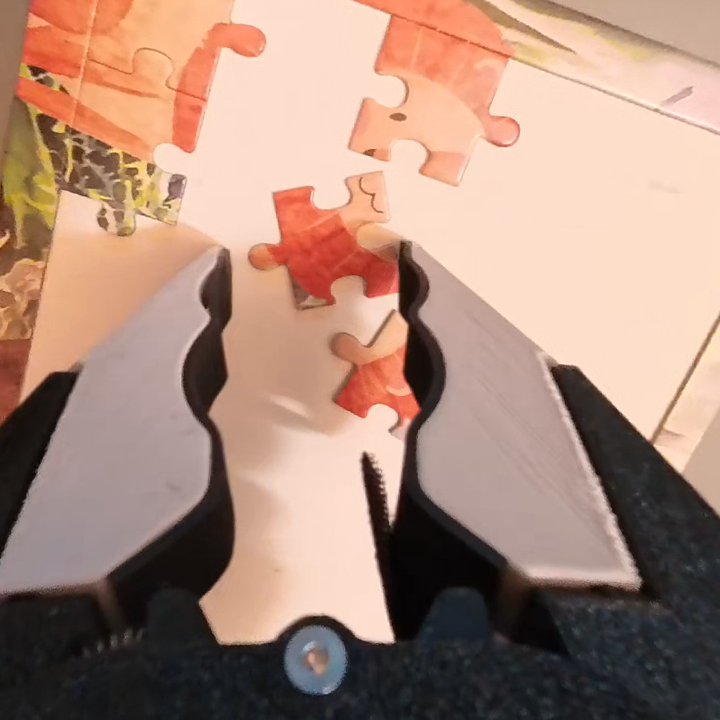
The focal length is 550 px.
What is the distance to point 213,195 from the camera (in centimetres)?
14.4

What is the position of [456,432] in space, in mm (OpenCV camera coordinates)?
(13, 10, 83)

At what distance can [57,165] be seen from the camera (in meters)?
0.138

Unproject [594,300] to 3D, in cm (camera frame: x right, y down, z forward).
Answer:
(6.6, -1.8, 16.3)

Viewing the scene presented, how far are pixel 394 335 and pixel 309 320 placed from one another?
25 millimetres

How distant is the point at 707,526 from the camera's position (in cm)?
7.3

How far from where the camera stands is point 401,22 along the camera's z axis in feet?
0.434

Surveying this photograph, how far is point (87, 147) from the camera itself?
13.7cm

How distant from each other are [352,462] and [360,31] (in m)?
0.123

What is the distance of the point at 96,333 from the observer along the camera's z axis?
15.6 centimetres

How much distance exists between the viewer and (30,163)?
0.451 feet

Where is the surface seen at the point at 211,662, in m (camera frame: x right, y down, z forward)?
(-0.014, 0.028, 0.054)

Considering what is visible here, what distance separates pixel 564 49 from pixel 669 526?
0.120m

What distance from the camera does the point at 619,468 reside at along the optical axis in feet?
0.261

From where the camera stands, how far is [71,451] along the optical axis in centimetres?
7.7
